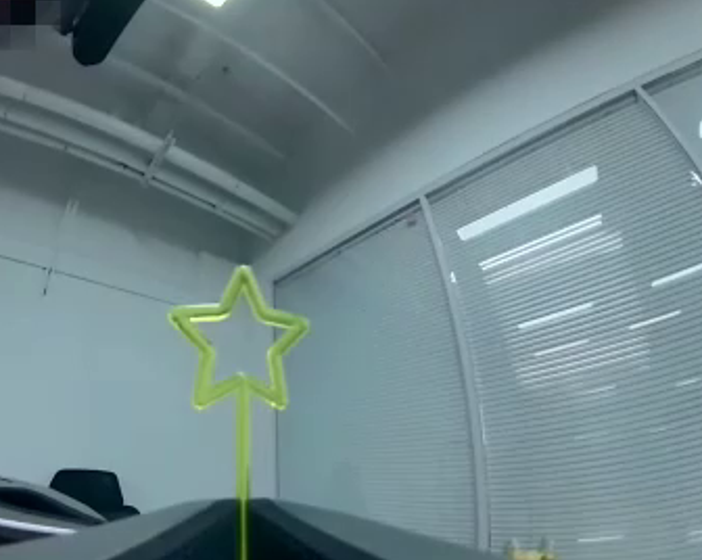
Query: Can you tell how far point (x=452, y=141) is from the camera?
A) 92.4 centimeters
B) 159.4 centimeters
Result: B
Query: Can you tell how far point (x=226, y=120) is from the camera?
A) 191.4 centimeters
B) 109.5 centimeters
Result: A
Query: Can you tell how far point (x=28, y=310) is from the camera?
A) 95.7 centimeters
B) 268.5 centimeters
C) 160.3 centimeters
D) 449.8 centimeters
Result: A
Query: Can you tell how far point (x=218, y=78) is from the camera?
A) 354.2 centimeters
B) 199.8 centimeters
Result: B
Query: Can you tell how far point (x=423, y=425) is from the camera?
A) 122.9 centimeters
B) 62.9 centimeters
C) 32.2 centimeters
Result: A
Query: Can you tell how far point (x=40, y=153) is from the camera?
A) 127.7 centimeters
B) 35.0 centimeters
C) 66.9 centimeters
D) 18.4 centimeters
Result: A
